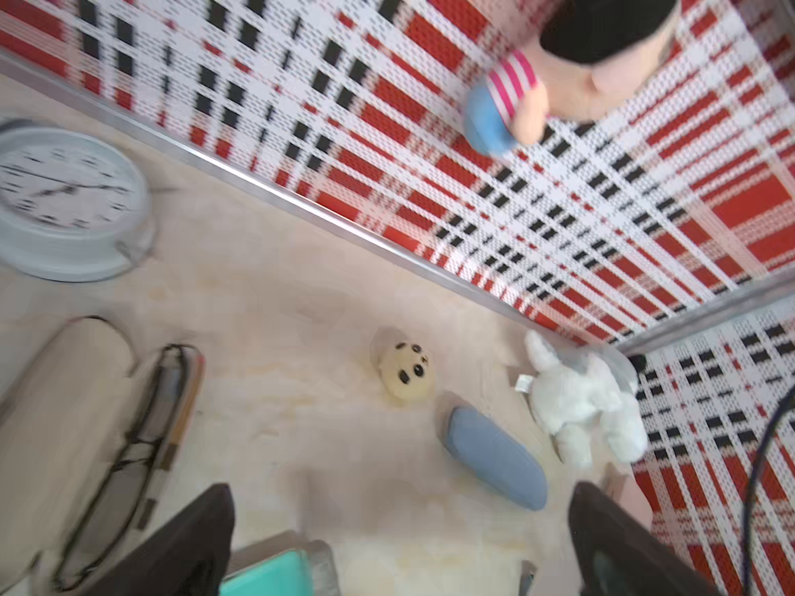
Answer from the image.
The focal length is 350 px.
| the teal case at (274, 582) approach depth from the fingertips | 78 mm |
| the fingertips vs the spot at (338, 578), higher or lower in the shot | higher |
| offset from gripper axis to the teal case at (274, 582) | left by 91 mm, down by 196 mm |
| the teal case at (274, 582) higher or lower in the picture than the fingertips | lower |
